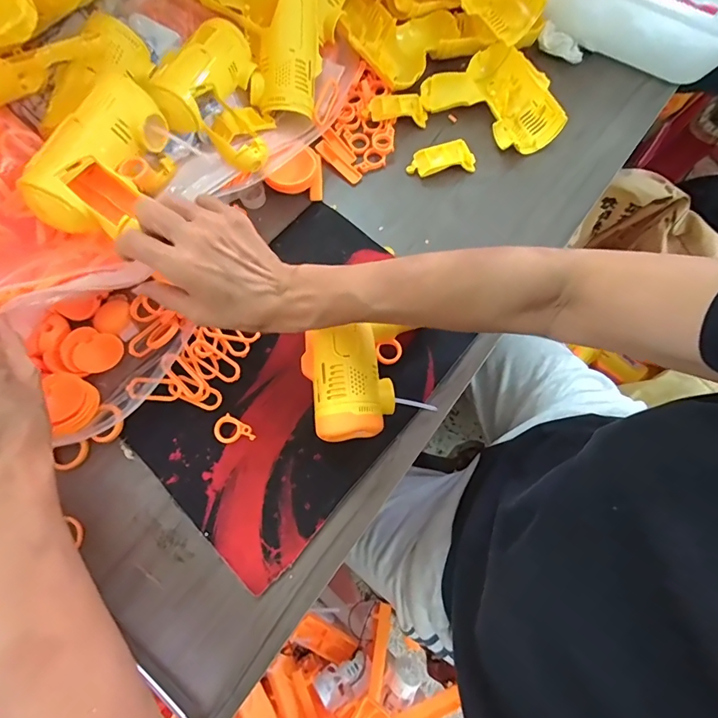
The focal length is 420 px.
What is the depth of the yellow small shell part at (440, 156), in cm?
47.9
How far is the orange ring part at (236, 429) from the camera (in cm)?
39.7
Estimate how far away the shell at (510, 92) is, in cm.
48.8
